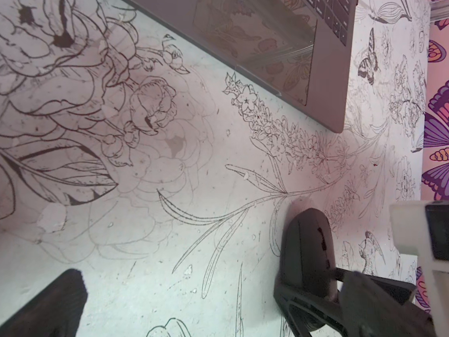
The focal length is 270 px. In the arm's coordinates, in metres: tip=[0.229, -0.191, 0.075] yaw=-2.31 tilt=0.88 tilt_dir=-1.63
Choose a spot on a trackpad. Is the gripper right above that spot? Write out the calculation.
Trackpad: at (254, 25)
Going straight down, the gripper lands at: (130, 237)
Offset right in the picture ≈ 0.090 m
Offset up in the picture ≈ 0.130 m
Picture right, in the arm's axes = (cos(yaw), sin(yaw)) = (cos(-2.31), sin(-2.31)) = (-0.674, -0.739)
Picture up, in the arm's axes = (-sin(yaw), cos(yaw)) = (0.739, -0.674)
Move = offset right × picture right + offset up × picture up = 0.090 × (-0.674, -0.739) + 0.130 × (0.739, -0.674) = (0.035, -0.154) m
Goal = tip + move = (0.229, -0.191) + (0.035, -0.154) = (0.264, -0.345) m
Distance to move = √(0.035² + (-0.154)²) = 0.158 m
Lined up (within 0.02 m)? 0.158 ≥ 0.02, so no
